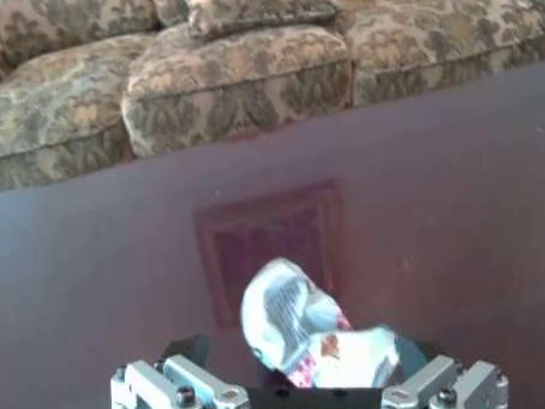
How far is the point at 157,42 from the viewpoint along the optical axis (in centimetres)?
124.1

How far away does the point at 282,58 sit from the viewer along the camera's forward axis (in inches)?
37.05

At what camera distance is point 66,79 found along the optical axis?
1090 mm

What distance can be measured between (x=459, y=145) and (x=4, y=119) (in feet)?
3.327

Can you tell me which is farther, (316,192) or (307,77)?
(307,77)

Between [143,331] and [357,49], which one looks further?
[357,49]

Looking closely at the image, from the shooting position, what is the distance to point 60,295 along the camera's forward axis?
0.422 m

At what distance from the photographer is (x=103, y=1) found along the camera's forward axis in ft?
4.530

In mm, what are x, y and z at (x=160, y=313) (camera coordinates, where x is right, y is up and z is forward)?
(-109, -80, 380)

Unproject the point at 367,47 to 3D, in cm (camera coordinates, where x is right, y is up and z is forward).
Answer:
(23.9, 29.5, 97.2)

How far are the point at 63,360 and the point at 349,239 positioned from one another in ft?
0.954

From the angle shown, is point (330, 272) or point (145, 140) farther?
point (145, 140)

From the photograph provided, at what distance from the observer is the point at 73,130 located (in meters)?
0.937

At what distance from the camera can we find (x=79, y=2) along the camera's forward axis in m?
1.372

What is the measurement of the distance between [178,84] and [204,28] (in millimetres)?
181

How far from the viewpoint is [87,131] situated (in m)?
0.938

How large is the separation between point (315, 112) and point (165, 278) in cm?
62.9
